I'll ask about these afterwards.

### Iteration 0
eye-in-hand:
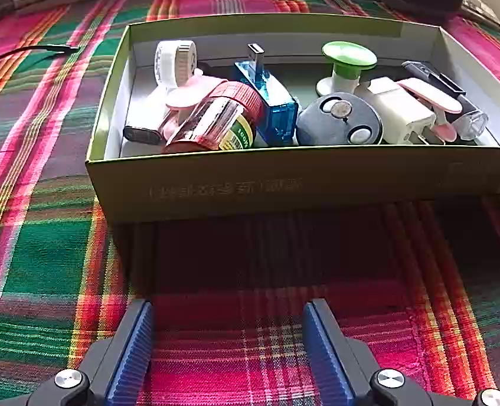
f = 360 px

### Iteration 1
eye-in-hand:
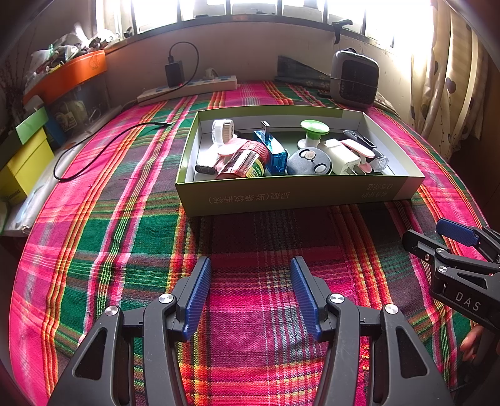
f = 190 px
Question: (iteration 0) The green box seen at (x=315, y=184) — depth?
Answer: 14.6 cm.

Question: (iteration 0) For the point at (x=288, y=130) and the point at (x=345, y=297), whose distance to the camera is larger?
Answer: The point at (x=288, y=130).

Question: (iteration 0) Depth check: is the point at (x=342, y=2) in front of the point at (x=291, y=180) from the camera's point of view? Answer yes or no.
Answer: No.

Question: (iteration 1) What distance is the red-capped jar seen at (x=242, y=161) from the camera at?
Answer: 14.5 cm.

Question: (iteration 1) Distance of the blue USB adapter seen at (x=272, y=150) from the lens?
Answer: 17.3 cm.

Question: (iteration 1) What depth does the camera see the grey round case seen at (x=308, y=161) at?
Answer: 16.8 cm.

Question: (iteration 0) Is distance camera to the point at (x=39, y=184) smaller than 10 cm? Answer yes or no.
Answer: No.

